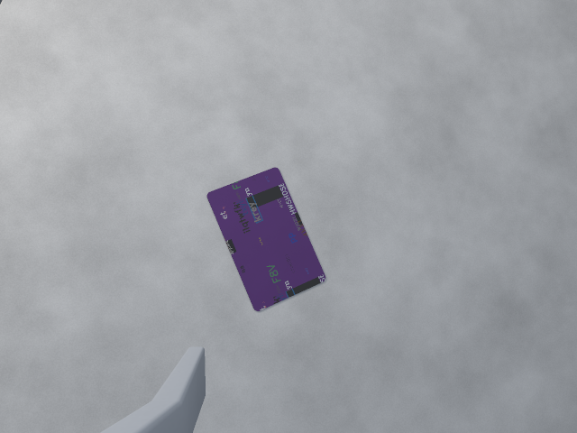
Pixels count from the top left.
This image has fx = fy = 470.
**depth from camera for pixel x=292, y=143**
Around 333mm.

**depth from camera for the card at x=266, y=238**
Around 316mm.

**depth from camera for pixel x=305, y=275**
Around 318mm.

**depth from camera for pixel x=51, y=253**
Around 286mm.

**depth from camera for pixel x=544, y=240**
Around 365mm.

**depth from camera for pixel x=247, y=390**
Around 298mm.

